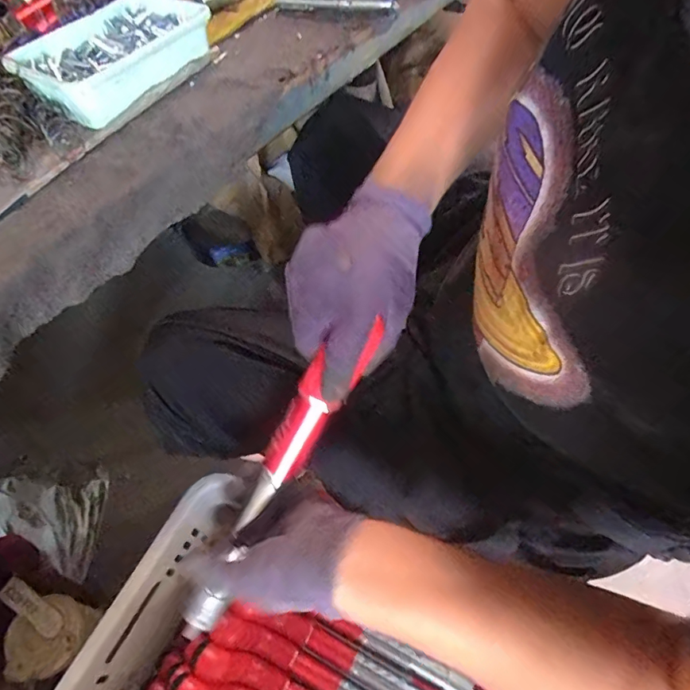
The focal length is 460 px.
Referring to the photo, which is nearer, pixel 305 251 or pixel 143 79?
pixel 305 251

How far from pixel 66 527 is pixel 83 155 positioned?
2.087ft

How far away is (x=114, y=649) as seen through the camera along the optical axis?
46.2cm

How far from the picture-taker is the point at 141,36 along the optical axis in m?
0.472

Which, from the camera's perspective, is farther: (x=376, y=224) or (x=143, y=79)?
(x=143, y=79)

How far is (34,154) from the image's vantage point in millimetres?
392

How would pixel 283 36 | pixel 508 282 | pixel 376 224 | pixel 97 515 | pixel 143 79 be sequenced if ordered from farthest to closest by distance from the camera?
1. pixel 97 515
2. pixel 283 36
3. pixel 143 79
4. pixel 376 224
5. pixel 508 282

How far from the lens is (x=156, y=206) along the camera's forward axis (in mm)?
407

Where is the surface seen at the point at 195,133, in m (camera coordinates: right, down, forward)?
(-0.134, -0.188, 0.409)

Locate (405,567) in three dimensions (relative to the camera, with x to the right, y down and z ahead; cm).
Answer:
(3.6, 13.2, 27.1)

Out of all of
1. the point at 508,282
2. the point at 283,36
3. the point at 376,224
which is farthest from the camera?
the point at 283,36

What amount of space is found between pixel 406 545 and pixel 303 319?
0.158m

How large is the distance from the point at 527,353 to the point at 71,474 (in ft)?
2.843

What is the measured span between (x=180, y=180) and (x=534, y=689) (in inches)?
17.44

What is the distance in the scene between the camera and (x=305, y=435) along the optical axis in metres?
0.329

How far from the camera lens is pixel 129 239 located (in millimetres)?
404

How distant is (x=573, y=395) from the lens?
19.7cm

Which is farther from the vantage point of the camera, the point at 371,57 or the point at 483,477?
the point at 371,57

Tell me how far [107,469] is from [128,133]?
61.2 centimetres

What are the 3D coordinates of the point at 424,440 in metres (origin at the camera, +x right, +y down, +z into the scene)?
(0.069, 0.084, 0.402)

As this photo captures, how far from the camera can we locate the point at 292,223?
102.9 centimetres

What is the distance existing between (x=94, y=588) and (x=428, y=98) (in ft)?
2.652

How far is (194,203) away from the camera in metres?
0.443
